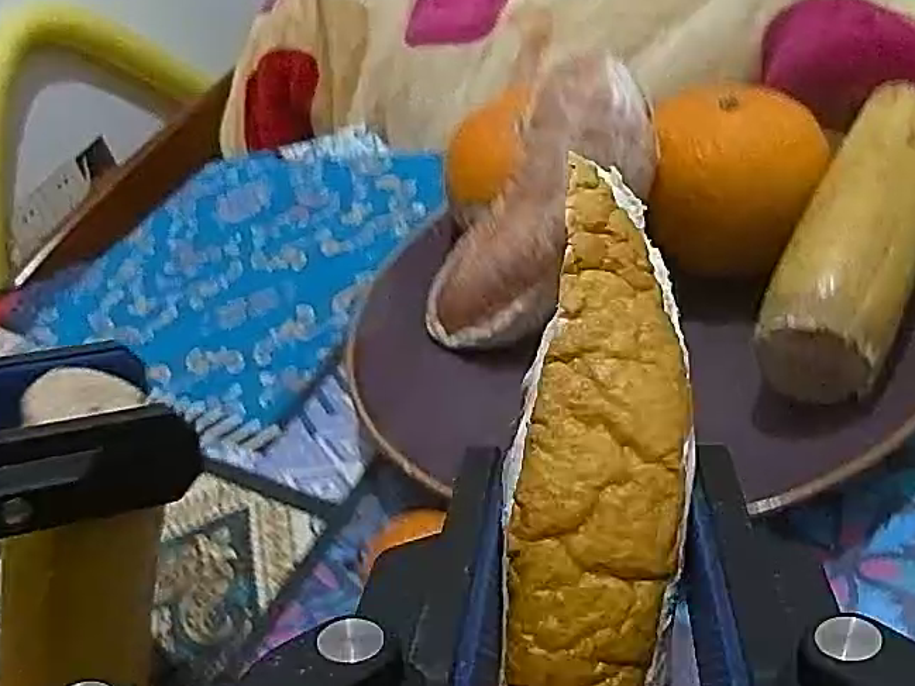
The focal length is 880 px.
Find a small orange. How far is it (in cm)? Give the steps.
Position in the image: (739, 154)
Edge pixels: (733, 277), (746, 85)
Apparent span = sqrt((746 - 733)**2 + (277 - 85)**2) = 192 px
Actual span ~ 6.0 cm
Depth = focal length * actual span / apparent span = 880 * 6.0 / 192 = 27.5 cm
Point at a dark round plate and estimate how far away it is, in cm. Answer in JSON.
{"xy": [426, 402], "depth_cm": 25.3}
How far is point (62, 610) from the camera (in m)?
0.139
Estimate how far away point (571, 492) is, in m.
0.100
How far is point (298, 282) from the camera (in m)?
0.350
